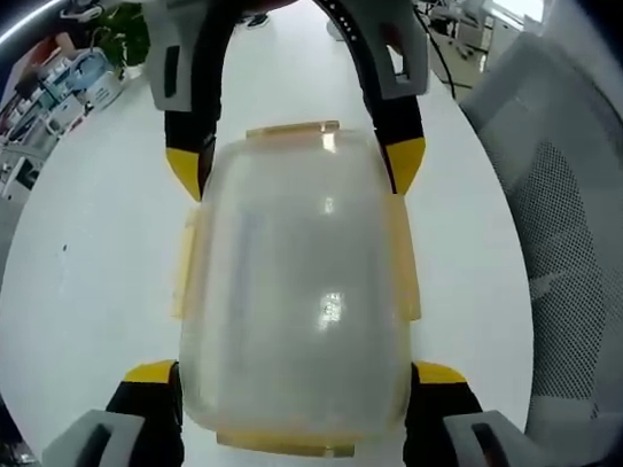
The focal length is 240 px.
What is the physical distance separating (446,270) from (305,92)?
27.4cm

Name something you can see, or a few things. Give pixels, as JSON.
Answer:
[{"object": "chair", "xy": [584, 238]}, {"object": "white bench", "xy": [91, 261]}, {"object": "lidded container", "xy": [297, 283]}]

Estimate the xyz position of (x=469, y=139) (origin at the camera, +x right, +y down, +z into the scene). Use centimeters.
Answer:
(19.0, -11.6, 23.1)

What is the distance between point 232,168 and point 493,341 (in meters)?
0.245

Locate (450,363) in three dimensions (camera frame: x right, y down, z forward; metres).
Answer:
(0.105, 0.094, 0.140)

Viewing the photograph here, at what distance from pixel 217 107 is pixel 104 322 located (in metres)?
0.250

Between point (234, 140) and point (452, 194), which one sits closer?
point (452, 194)

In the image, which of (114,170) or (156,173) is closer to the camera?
(156,173)

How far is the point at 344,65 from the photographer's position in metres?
0.319

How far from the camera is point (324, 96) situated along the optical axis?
280mm

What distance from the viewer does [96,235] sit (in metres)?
0.233

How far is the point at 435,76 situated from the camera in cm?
29.9

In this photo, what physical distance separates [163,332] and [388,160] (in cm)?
21.6

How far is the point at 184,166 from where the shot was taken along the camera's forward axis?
4.81 inches

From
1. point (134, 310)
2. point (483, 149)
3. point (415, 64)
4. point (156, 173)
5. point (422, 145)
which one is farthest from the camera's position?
point (156, 173)

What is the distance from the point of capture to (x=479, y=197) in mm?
196

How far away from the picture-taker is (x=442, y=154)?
0.222 meters

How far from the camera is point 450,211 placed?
193mm
